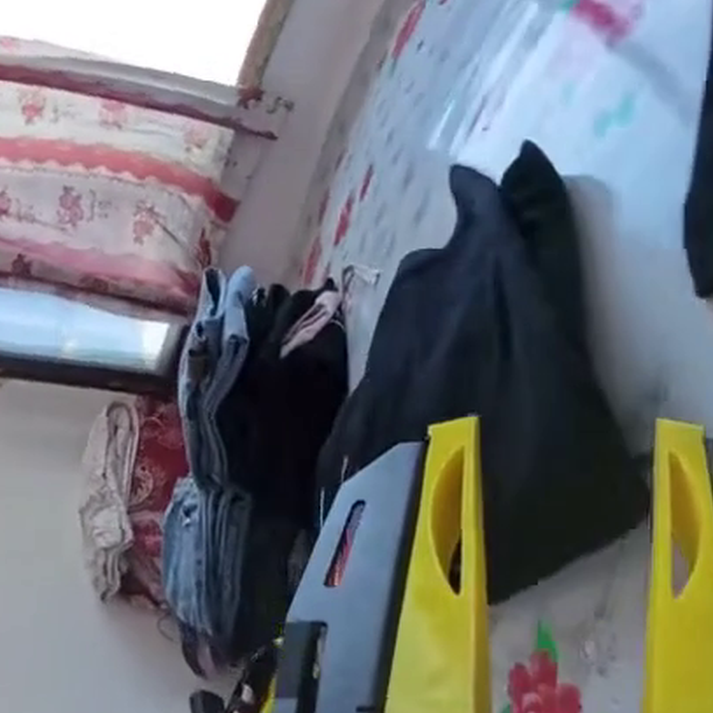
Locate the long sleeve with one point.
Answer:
(486, 347)

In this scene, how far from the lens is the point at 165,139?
1.729 m

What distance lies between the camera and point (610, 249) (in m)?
0.268

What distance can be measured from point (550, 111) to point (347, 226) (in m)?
0.838

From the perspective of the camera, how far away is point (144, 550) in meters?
1.573

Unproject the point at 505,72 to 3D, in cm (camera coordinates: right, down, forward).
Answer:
(14.2, -32.8, 50.1)

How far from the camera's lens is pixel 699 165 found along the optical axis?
19.1 centimetres

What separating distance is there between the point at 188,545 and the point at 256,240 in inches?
51.52

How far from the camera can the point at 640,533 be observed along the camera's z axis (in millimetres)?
196

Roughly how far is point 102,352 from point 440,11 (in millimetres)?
1718

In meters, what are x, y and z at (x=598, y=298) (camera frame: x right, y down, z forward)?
(0.142, -0.039, 0.270)

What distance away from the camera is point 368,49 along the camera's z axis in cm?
156.3

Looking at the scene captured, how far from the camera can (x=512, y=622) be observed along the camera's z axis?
0.274 metres

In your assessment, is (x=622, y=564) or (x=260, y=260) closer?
(x=622, y=564)

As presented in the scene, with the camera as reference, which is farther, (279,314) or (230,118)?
(230,118)

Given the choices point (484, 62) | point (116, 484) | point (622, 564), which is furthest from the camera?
point (116, 484)

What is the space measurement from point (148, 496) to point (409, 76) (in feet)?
4.963

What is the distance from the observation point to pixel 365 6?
1.504 m
